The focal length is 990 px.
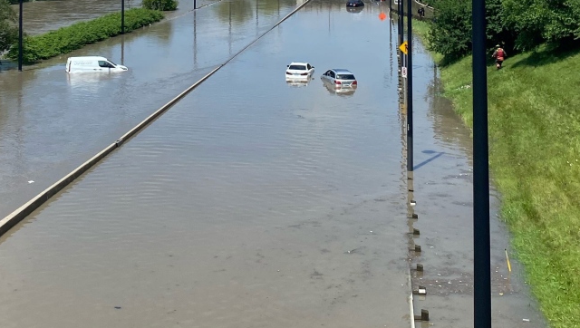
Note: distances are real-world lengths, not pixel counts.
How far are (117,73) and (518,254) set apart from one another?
2696 cm

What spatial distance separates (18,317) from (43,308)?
46cm

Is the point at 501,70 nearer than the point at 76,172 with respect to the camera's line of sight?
No

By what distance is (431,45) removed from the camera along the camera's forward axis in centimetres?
4362

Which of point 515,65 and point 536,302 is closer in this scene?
point 536,302

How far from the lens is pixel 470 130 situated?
28.8 m

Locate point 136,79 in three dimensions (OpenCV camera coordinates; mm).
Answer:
(-6152, -3396, 39541)

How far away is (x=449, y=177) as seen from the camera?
22.9 meters

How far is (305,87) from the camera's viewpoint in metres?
38.1

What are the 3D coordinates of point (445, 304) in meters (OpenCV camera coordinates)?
(2.23, 2.02, 14.51)

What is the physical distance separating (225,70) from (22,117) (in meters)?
14.0

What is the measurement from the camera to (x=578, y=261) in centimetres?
1592

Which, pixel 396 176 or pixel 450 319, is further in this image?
pixel 396 176

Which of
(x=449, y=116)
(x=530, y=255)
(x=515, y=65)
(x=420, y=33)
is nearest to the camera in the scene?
(x=530, y=255)

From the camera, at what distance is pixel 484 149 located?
8587mm

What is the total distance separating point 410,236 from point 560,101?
37.6 feet

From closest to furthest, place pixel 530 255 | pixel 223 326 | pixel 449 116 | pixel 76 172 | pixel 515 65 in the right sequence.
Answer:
1. pixel 223 326
2. pixel 530 255
3. pixel 76 172
4. pixel 449 116
5. pixel 515 65

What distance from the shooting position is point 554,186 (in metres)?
20.4

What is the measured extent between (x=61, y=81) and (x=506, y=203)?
23205 millimetres

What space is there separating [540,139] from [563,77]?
720 cm

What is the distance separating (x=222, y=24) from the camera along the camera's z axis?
65740 millimetres

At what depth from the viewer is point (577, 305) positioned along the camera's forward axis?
14.2 metres

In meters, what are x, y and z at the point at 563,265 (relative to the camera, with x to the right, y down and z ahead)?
(4.27, 1.60, 15.93)
